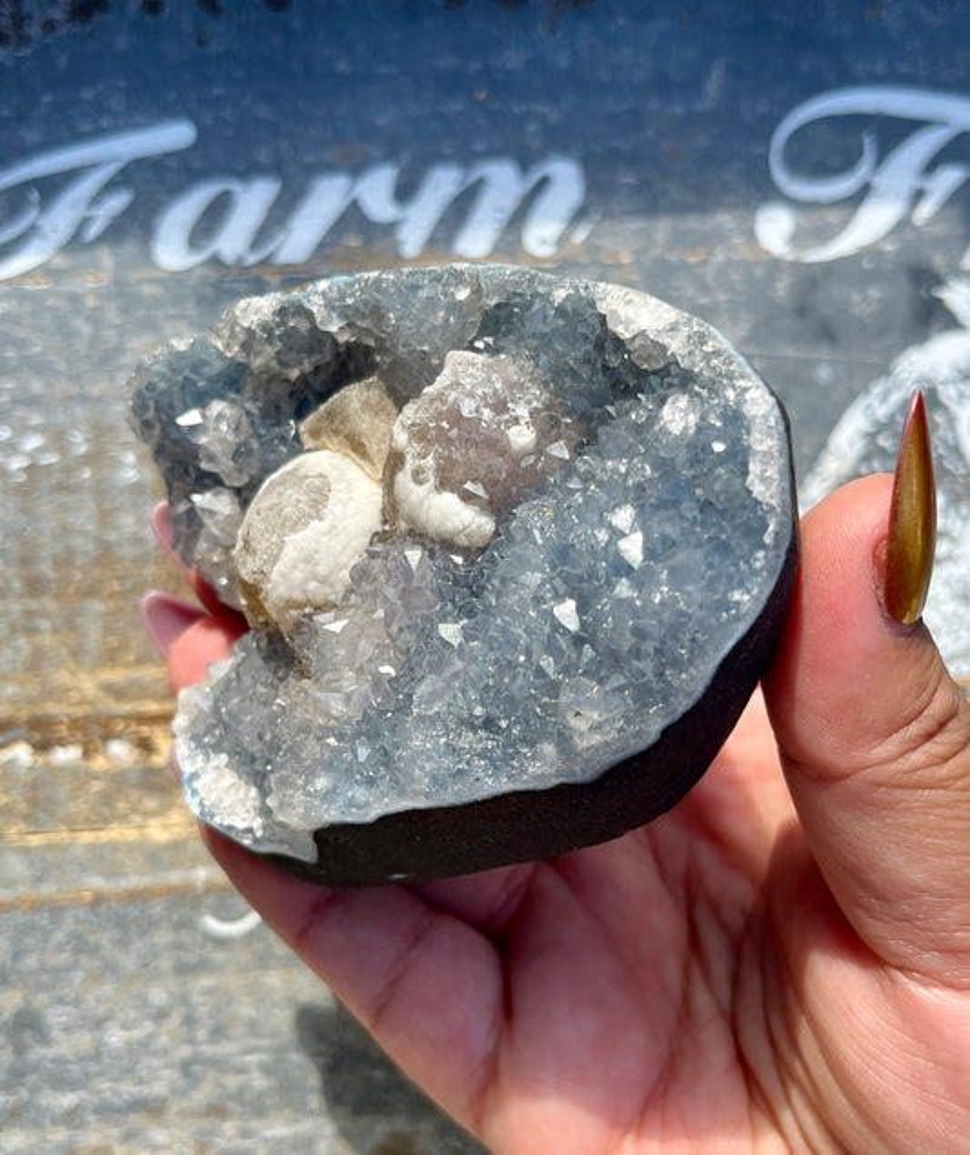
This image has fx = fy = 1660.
In this picture, how far from the camera is the druzy crystal, in meters? No need to be exact. Format: JSON
Answer: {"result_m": 0.22}
In this picture, how far from the camera is the point at (91, 884), in meters? No need to be exact. Format: JSON
Answer: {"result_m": 0.30}
In this picture, how far from the camera is the point at (566, 801), in meters? No need to be exact. Format: JSON
Answer: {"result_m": 0.21}
In this picture, how far from the camera is the point at (901, 584), in meters? No need to be exact. Format: JSON
Answer: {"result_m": 0.20}
In this picture, how far from the camera is the point at (497, 972), in meters? No need to be exact. Format: JSON
Answer: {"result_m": 0.25}
Calculate the distance from the druzy crystal seen at (464, 561) to the point at (497, 972). In meters, please. No need to be exact. Format: JSON
Answer: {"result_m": 0.07}
Using depth, how far is the point at (91, 884) from the point at (901, 584), in meters? No need to be exact. Format: JSON
Answer: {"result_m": 0.16}
